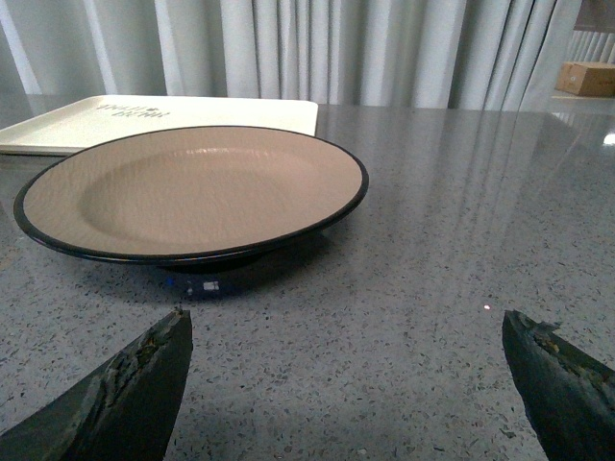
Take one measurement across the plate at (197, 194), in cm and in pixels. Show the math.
Actual span ≈ 20.6 cm
Opposite edges: (14, 205), (367, 185)
Apparent span = sqrt((367 - 14)^2 + (205 - 185)^2) = 354 px
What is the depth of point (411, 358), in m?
0.187
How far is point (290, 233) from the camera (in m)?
0.191
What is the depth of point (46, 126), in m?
0.526
